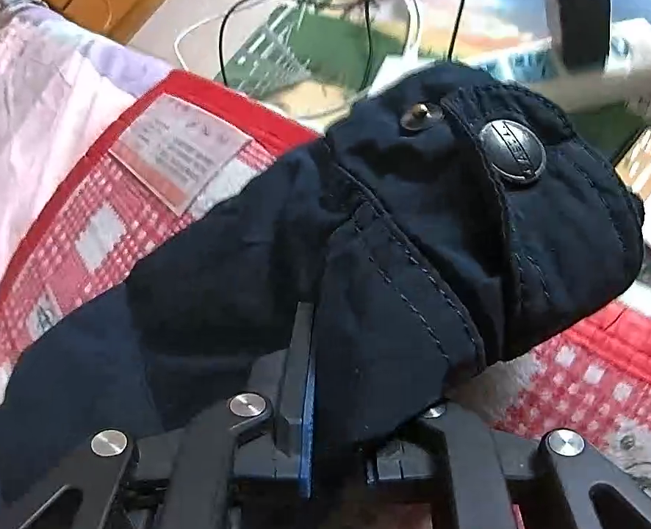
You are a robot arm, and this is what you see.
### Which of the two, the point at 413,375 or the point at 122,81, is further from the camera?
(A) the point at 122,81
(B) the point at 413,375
A

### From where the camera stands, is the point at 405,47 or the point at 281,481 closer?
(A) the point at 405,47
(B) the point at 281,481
B

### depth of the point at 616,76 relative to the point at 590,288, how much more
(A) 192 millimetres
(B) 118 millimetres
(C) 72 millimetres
A

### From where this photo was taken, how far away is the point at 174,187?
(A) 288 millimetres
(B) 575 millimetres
A

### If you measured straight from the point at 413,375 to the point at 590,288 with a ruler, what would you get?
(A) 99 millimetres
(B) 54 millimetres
B

